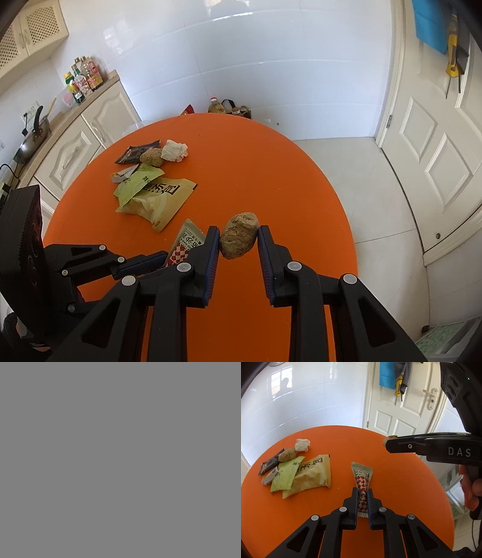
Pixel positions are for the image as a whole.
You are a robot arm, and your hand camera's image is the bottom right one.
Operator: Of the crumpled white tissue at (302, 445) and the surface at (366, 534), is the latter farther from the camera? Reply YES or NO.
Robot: NO
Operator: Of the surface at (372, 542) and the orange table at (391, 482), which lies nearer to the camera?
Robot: the surface at (372, 542)
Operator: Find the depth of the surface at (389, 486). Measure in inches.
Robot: 6.4in
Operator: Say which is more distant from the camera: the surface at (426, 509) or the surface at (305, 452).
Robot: the surface at (305, 452)
